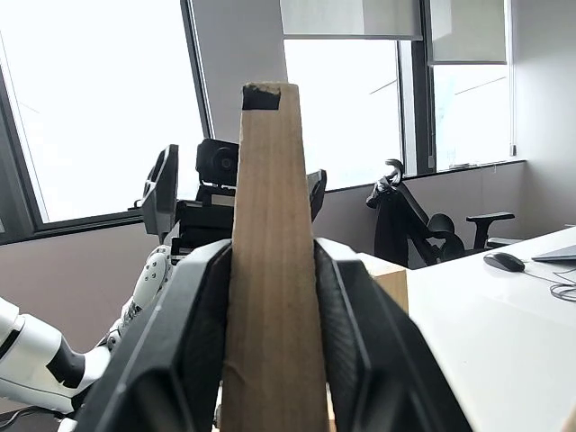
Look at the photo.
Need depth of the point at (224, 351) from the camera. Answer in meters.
0.079 meters.

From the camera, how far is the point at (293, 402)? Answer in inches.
Approximately 2.8 inches.

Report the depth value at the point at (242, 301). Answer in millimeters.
It's 85 millimeters away.

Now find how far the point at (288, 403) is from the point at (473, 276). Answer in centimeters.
Approximately 81.3 centimeters.

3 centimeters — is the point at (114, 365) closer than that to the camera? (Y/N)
N.

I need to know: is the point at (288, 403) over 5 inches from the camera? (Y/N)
N.

